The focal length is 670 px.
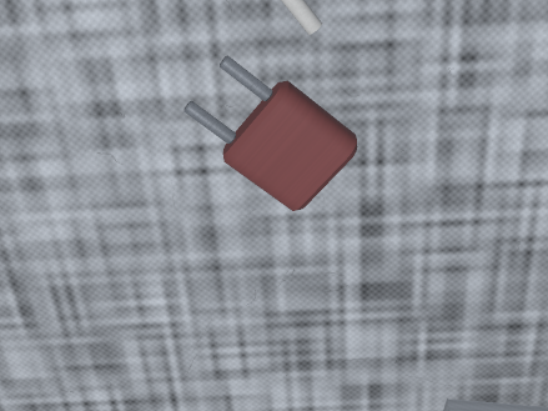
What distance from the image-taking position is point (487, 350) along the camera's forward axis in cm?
26.9

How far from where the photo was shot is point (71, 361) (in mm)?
276

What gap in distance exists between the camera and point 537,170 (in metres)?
0.229

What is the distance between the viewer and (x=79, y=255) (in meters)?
0.250

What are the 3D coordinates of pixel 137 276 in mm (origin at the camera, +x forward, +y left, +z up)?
(254, 52, -27)

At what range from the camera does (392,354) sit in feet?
0.889

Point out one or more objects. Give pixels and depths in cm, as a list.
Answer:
- plug [282, 140]: 21.0 cm

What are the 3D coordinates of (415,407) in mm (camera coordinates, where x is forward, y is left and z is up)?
(286, -61, -87)

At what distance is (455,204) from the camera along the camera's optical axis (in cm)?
23.6

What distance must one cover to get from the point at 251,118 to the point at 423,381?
13.9cm

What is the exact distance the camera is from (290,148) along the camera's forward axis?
0.691 ft

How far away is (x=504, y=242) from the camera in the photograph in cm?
24.4
